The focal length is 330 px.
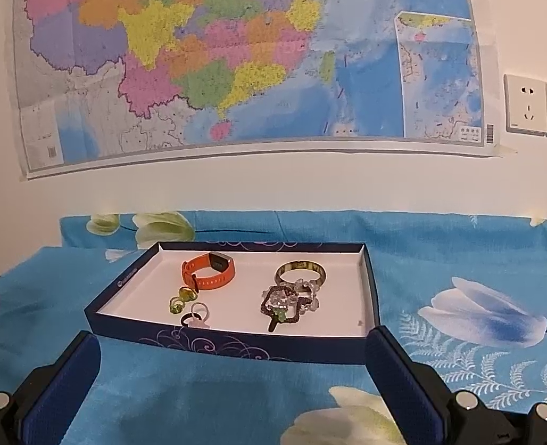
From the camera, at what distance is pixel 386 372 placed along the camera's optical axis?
91 millimetres

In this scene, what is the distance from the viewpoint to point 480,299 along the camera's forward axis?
0.322 meters

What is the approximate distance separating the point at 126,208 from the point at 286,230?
0.312 meters

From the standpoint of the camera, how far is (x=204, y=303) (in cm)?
36.3

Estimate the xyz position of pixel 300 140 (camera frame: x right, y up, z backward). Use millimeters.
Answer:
(43, 122, -479)

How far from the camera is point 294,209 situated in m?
0.517

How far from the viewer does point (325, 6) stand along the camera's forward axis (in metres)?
0.396

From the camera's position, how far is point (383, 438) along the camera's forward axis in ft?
0.604

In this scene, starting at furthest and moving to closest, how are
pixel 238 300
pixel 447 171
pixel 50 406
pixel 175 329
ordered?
pixel 447 171, pixel 238 300, pixel 175 329, pixel 50 406

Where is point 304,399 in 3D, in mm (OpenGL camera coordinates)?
(28, -138, -230)

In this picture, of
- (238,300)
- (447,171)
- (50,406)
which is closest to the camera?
(50,406)

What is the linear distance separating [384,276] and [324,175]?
0.180 meters

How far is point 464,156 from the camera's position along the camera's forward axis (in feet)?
1.423

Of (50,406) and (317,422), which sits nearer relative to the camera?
(50,406)

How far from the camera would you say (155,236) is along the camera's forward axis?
0.550m

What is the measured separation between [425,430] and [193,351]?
0.260 metres

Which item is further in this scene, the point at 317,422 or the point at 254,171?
the point at 254,171

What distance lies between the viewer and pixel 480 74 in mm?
385

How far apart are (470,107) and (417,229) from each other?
20.6 centimetres

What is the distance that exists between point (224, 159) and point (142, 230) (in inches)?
7.86

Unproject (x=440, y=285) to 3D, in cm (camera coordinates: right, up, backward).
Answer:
(20.8, -7.3, -36.0)

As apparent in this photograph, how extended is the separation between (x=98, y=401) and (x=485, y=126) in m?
0.595
